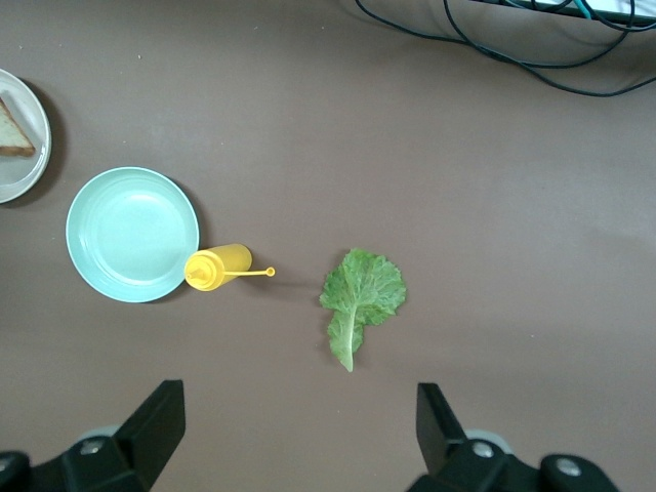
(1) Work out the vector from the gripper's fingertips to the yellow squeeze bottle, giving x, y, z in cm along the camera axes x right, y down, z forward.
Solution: (-12.2, -3.8, 28.4)
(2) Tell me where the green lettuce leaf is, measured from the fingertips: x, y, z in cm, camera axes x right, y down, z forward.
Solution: (6.2, -0.2, 41.6)
